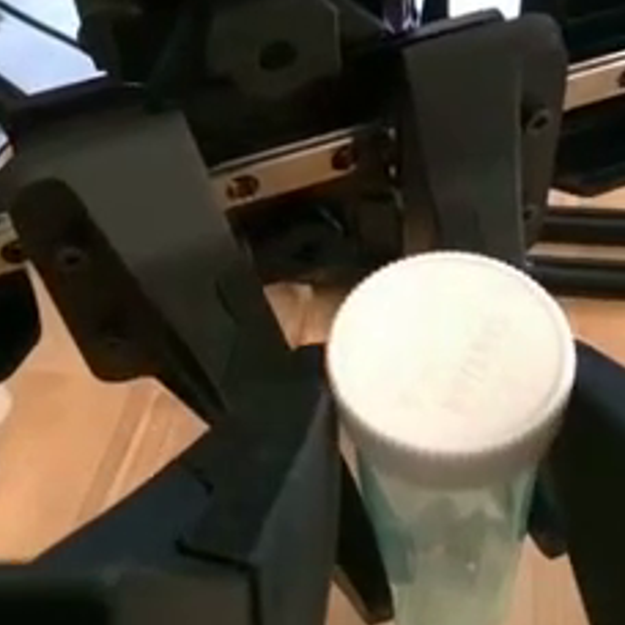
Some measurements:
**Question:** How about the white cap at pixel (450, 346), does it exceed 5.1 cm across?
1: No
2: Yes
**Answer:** 1

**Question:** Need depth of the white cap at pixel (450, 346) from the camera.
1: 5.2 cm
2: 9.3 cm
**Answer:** 2

